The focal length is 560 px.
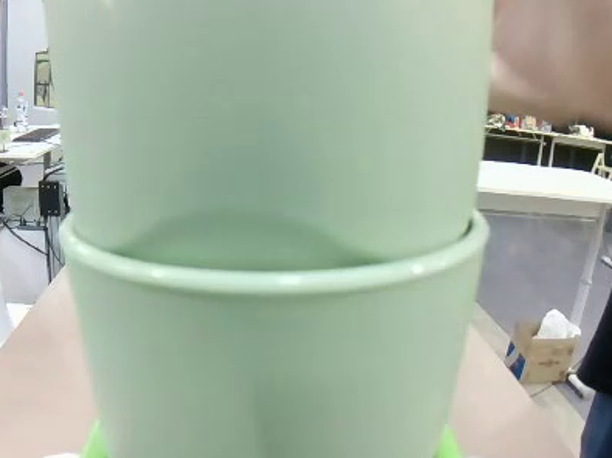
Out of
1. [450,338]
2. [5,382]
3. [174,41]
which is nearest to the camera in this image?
[174,41]

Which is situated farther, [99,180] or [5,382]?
[5,382]

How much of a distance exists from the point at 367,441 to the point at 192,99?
5.8cm

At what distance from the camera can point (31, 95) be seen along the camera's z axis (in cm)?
319.0

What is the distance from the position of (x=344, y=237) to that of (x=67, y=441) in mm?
465

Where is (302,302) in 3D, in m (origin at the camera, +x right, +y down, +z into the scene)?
(0.000, 0.010, 0.072)

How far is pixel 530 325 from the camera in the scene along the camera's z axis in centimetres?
220.4

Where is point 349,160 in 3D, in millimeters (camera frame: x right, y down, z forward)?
(6, -9, 71)

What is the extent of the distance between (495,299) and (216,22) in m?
3.188

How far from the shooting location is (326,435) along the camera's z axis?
81 millimetres

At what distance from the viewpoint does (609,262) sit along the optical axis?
388.8cm

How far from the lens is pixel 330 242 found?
0.242 ft

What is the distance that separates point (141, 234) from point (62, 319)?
67.0 centimetres

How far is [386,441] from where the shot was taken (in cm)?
8.6

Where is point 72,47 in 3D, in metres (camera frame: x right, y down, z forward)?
(-0.032, -0.026, 0.071)

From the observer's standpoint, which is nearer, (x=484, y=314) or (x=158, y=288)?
(x=158, y=288)

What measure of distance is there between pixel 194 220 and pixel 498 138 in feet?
19.965

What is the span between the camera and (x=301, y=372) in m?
0.076

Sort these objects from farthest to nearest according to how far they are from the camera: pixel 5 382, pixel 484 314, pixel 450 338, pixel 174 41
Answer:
1. pixel 484 314
2. pixel 5 382
3. pixel 450 338
4. pixel 174 41

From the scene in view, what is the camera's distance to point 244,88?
6.6 centimetres

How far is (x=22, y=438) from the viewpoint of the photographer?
433mm

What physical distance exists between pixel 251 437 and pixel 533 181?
6.857 feet
